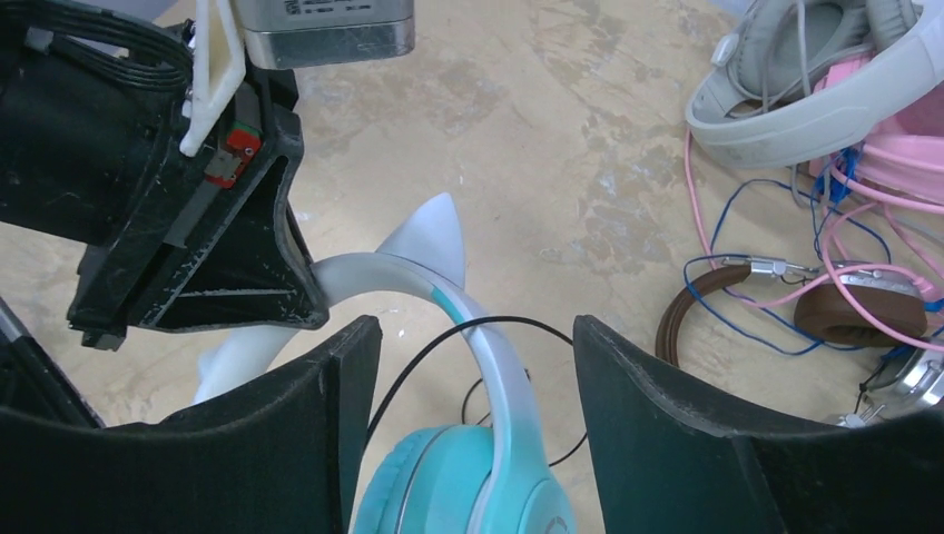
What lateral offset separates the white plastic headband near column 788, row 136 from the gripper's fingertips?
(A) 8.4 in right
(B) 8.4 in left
(A)
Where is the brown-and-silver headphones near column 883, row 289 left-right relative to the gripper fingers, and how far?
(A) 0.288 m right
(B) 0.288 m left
(A)
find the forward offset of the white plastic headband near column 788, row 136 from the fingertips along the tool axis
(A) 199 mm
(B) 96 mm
(A)
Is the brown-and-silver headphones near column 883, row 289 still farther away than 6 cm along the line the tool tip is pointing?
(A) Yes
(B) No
(A)
